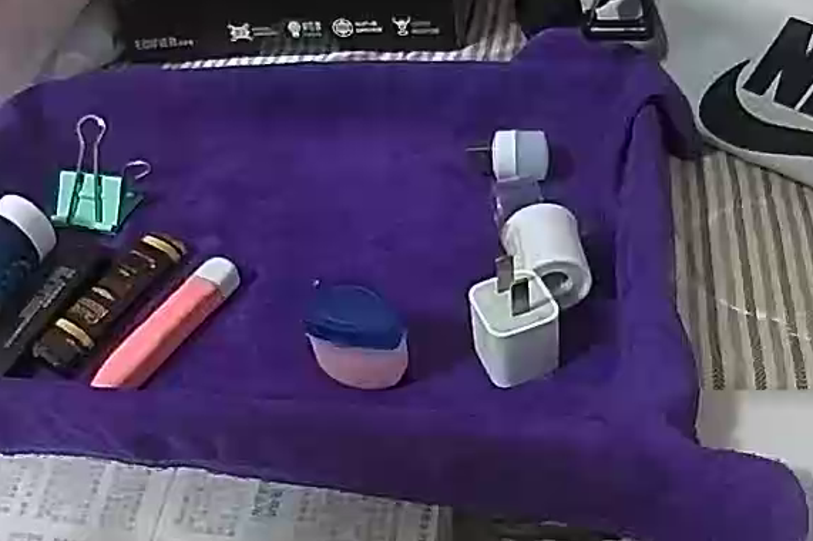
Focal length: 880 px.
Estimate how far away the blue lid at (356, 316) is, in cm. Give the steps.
Physical span ~ 3.4 cm
Endpoints: (307, 309), (403, 323)
Apparent span = sqrt((403 - 307)**2 + (323 - 309)**2) = 97 px
Depth = focal length * physical span / apparent span = 880 * 3.4 / 97 = 30.8 cm
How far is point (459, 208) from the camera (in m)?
0.375
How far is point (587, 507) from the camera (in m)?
0.268
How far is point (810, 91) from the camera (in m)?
0.331
